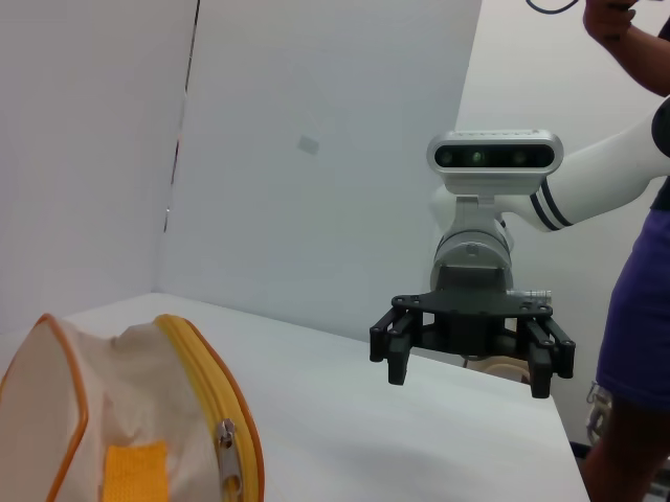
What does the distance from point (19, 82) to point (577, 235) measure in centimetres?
201.0

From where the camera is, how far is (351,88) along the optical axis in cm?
90.3

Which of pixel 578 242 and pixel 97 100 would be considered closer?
pixel 97 100

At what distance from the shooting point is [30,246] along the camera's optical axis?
696 millimetres

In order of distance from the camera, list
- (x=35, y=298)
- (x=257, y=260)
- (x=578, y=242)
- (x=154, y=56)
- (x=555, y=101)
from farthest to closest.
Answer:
1. (x=578, y=242)
2. (x=555, y=101)
3. (x=257, y=260)
4. (x=154, y=56)
5. (x=35, y=298)

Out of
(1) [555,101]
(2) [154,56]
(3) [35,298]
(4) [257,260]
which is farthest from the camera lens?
(1) [555,101]

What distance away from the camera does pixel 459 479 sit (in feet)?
1.77

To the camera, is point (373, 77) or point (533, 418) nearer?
point (533, 418)

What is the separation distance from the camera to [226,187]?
956 millimetres

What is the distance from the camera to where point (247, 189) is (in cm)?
95.0

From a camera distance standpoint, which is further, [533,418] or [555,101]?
[555,101]

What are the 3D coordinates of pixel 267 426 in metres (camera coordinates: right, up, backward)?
(-0.054, -0.155, -0.573)

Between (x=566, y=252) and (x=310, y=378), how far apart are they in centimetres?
177.9

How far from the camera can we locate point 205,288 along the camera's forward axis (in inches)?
38.59

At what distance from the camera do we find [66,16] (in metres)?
0.67

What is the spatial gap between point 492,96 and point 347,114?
118.5cm

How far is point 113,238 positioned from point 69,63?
0.24 m

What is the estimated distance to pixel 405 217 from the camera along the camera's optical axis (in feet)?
2.98

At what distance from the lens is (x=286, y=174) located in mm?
935

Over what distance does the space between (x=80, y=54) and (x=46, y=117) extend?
0.08 metres

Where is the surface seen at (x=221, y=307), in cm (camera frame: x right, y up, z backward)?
(-16.2, -8.2, -97.1)

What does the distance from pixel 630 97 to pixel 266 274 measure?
141.8 centimetres

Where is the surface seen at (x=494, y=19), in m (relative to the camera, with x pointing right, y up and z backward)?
(0.499, 0.705, -1.928)
